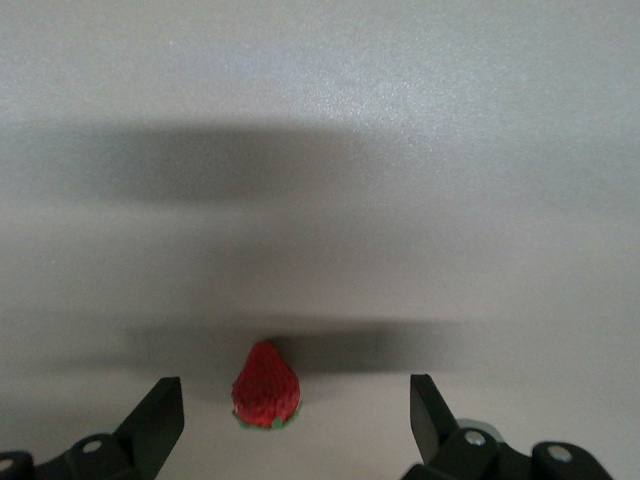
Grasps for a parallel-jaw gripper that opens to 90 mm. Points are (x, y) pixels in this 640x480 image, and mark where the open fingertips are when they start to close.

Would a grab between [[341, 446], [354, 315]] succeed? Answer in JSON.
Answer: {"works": false, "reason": "misses"}

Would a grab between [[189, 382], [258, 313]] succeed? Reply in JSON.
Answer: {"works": false, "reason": "misses"}

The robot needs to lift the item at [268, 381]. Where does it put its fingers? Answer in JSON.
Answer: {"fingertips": [[213, 372], [323, 389]]}

